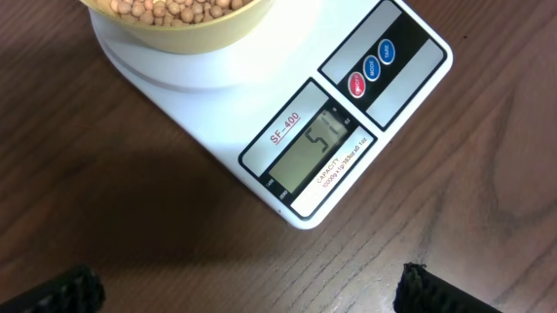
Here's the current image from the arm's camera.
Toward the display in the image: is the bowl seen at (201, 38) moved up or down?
Down
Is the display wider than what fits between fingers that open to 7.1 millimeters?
Yes
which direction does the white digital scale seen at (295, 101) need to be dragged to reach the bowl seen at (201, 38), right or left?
Left
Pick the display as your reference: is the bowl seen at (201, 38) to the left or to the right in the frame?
Left
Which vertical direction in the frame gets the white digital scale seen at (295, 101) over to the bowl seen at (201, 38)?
Up
